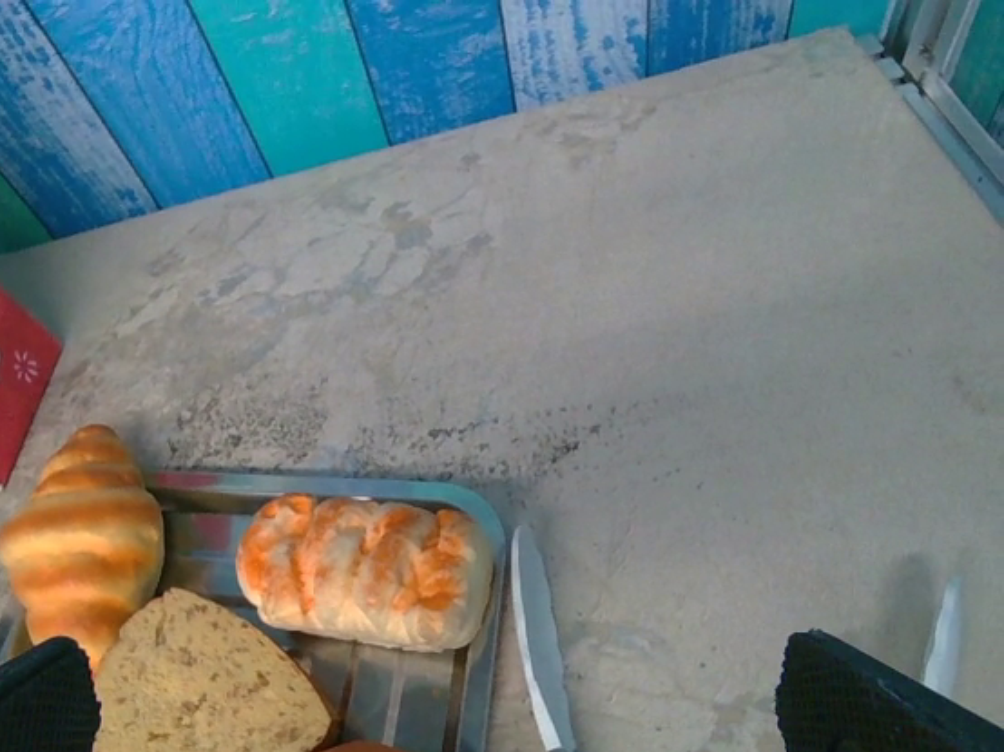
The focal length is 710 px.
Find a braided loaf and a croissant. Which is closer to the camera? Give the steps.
Braided loaf: at (366, 571), depth: about 28.5 cm
Croissant: at (80, 539), depth: about 33.4 cm
Compare the depths: 28.5 < 33.4
Closer to the camera: braided loaf
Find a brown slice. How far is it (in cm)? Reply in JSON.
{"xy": [203, 713], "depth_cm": 30.1}
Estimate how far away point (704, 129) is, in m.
0.446
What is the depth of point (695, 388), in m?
0.353
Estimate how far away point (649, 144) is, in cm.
45.1
